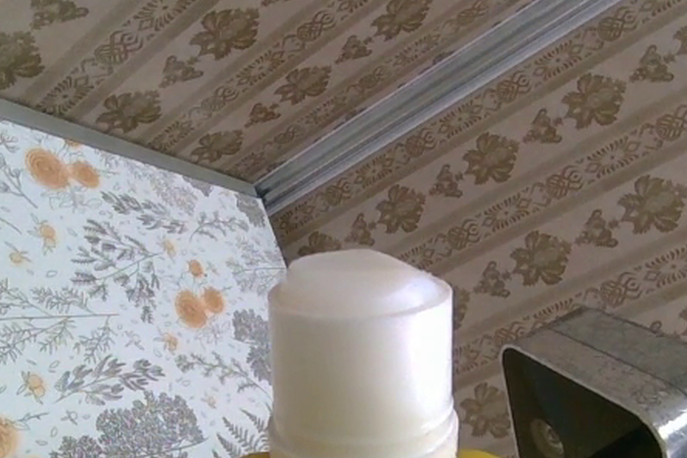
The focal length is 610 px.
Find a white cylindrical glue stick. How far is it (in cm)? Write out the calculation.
Location: (362, 432)
Edges: (271, 444), (455, 444)
Apparent size = 455 − 271 = 184 px
True size ≈ 2.3 cm
Depth = focal length × true size ÷ apparent size = 610 × 2.3 ÷ 184 = 7.6 cm
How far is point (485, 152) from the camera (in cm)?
76.3
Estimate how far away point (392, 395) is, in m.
0.07
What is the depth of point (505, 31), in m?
0.73
